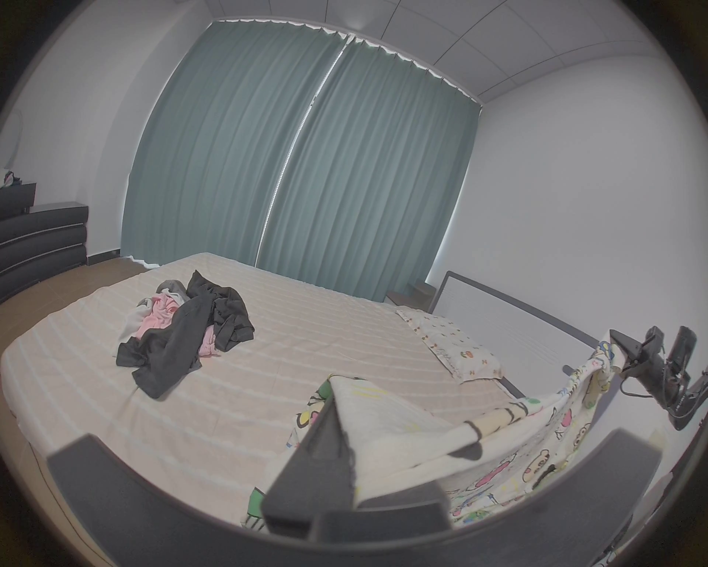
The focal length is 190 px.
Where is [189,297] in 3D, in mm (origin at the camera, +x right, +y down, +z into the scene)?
(-573, 49, 546)

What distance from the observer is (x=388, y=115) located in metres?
1.39

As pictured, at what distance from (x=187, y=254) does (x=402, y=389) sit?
2015mm

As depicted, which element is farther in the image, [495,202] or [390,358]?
[495,202]

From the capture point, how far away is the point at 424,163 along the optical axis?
5.205ft

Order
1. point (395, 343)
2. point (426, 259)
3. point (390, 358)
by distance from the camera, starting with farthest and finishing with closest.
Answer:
point (426, 259)
point (395, 343)
point (390, 358)

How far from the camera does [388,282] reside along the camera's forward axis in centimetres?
190.6

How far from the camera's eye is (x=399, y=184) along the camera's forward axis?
1611 mm

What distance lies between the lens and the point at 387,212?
5.504 ft

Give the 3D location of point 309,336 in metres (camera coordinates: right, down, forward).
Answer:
(-0.175, 0.219, 0.758)

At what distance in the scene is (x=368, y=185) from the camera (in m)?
1.56

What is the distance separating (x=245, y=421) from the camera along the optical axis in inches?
12.88

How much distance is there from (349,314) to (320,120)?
159.9 cm

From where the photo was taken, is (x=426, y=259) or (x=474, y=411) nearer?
(x=474, y=411)

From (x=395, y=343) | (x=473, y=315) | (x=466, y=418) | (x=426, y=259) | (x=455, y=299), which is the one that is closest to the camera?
(x=466, y=418)

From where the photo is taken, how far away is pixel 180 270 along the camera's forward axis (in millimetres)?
813

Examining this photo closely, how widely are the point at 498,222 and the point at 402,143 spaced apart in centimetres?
108.9

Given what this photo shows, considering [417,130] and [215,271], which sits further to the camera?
[417,130]

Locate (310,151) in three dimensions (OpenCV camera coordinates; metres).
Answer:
(-0.355, -1.104, 1.391)

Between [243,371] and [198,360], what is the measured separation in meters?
0.13

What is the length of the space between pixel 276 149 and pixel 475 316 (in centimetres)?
203.1

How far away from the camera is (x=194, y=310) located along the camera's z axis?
43.6cm

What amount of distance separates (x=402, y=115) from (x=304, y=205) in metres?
1.27
